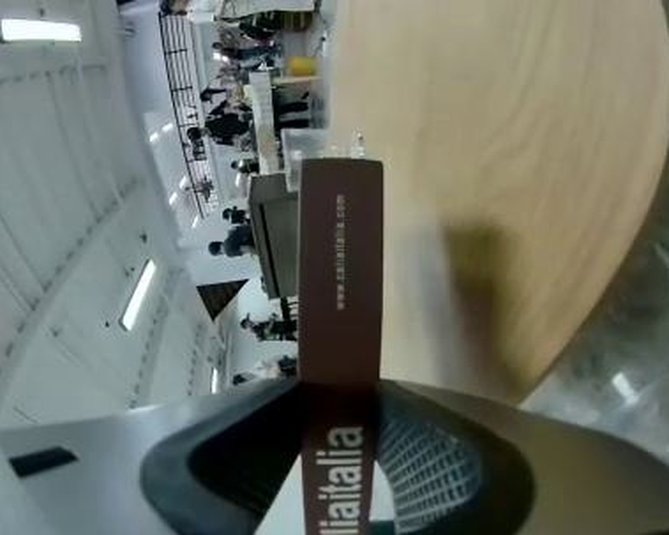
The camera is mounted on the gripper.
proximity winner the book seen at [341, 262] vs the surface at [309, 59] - The book seen at [341, 262]
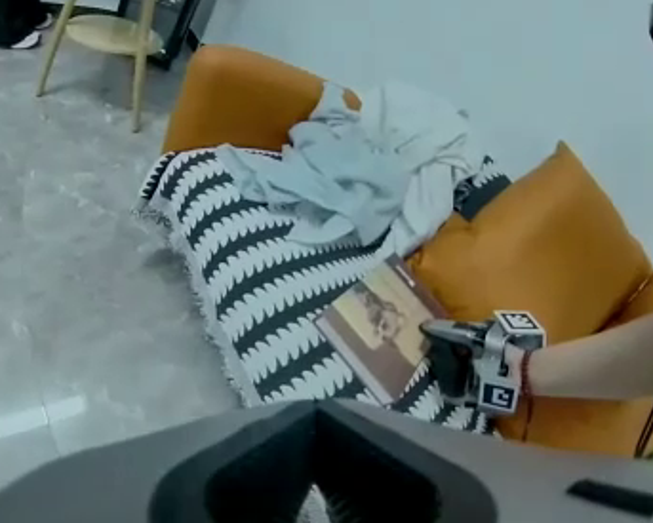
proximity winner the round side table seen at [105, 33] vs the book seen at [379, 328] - The book
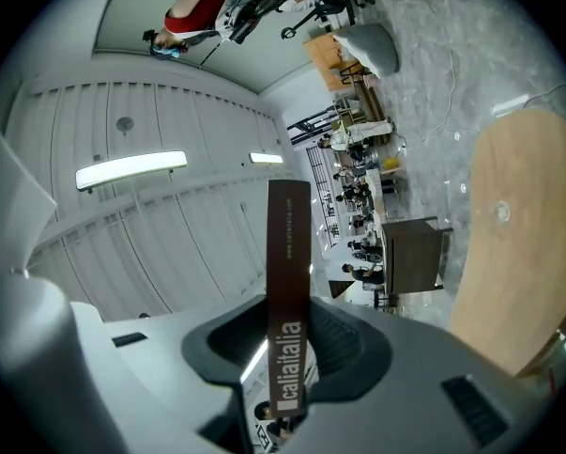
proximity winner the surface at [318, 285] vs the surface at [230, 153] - The surface at [230, 153]
